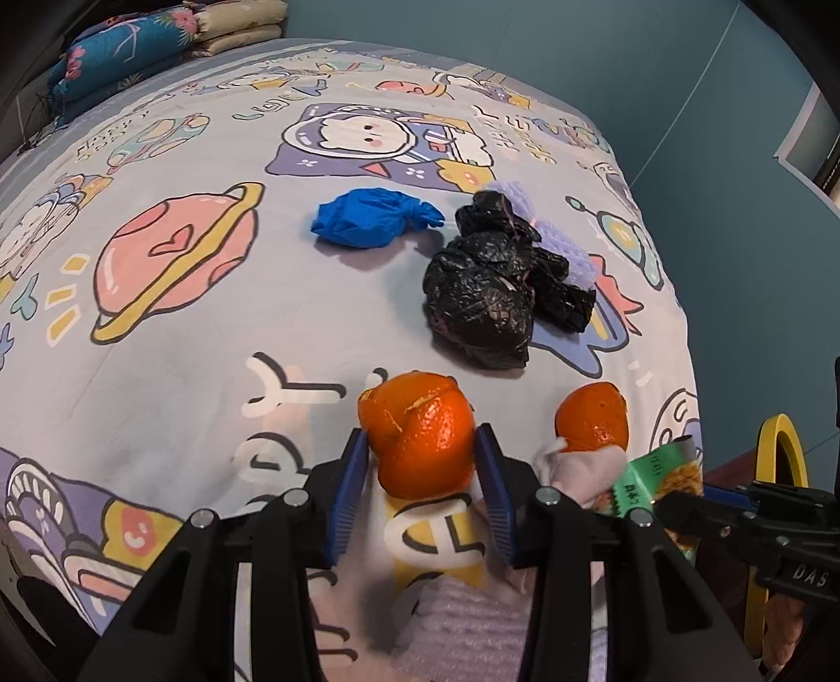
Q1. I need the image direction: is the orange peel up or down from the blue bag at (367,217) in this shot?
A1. down

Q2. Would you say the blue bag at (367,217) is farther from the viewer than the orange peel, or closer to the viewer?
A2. farther

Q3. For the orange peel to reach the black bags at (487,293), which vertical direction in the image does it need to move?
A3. up

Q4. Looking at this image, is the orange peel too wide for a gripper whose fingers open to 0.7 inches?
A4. yes

